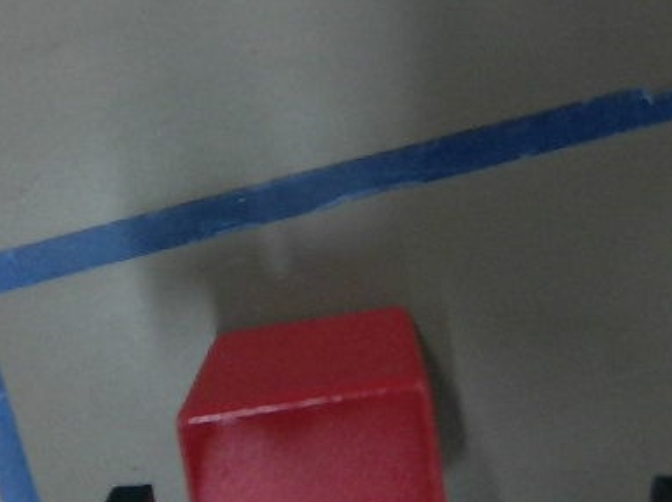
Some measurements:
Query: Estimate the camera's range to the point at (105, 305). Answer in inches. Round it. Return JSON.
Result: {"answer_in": 8}
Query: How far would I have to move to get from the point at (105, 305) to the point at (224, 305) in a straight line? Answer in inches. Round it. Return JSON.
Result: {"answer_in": 1}
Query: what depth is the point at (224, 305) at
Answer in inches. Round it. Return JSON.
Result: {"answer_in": 8}
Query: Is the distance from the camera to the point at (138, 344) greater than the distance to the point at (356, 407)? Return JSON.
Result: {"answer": true}
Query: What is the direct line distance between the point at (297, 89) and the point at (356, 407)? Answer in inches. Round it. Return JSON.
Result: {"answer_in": 3}
